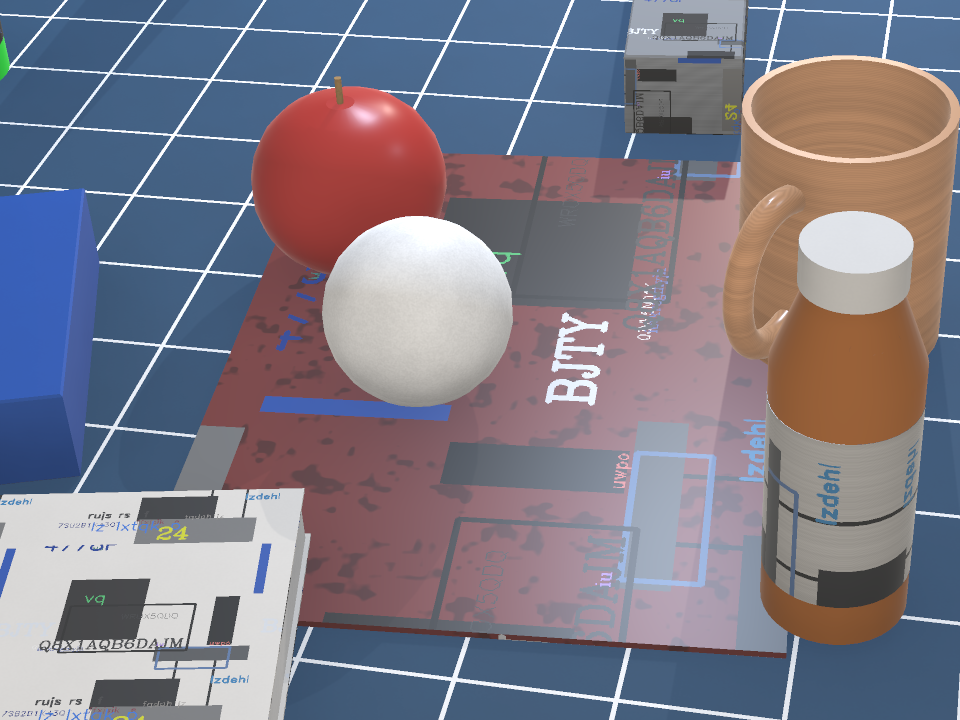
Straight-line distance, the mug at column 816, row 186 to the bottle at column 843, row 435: 12.8 cm.
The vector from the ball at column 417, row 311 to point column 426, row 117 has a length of 22.4 cm.
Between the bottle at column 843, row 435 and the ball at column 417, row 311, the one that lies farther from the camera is the ball.
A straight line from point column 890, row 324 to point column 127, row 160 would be 40.8 cm long.
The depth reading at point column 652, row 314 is 73.4 cm.
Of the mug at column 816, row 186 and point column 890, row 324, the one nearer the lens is point column 890, row 324.
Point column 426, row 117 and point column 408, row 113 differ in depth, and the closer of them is point column 408, row 113.
